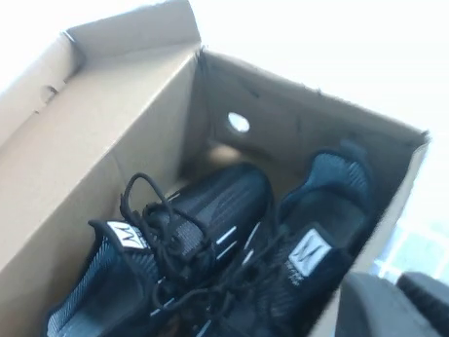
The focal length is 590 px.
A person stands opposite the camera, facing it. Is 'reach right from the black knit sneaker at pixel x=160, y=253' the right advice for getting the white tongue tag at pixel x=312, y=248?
no

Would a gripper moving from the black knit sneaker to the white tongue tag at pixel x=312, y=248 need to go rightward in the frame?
yes

